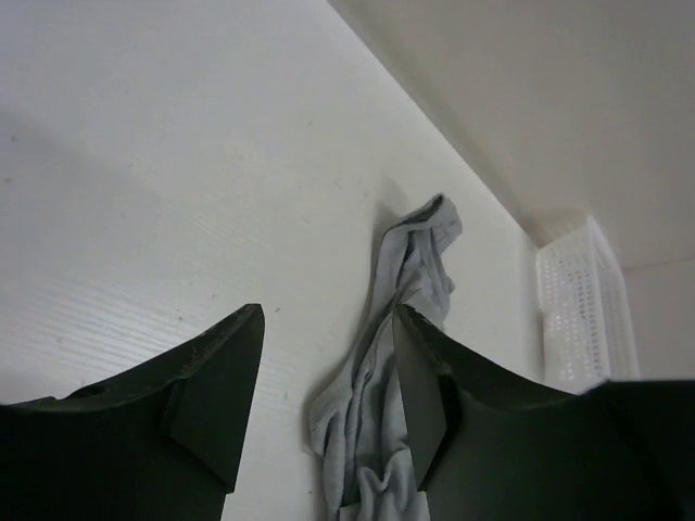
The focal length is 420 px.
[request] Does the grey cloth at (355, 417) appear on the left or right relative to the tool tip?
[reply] right
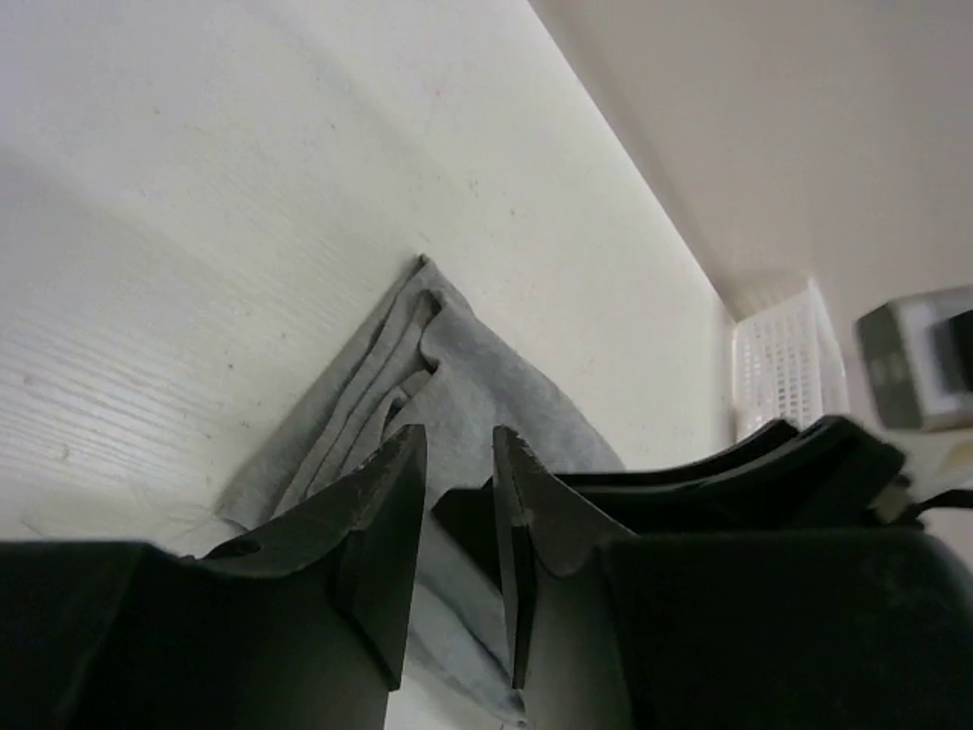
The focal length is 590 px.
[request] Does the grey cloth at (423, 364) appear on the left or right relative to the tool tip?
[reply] left
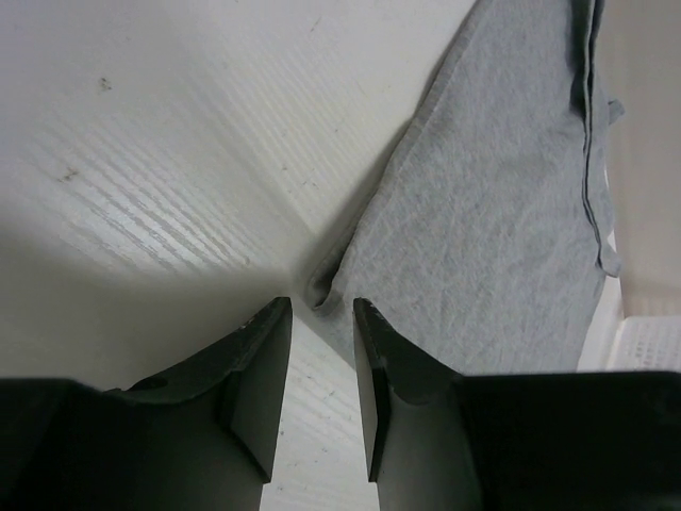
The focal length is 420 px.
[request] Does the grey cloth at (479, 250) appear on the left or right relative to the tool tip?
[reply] right
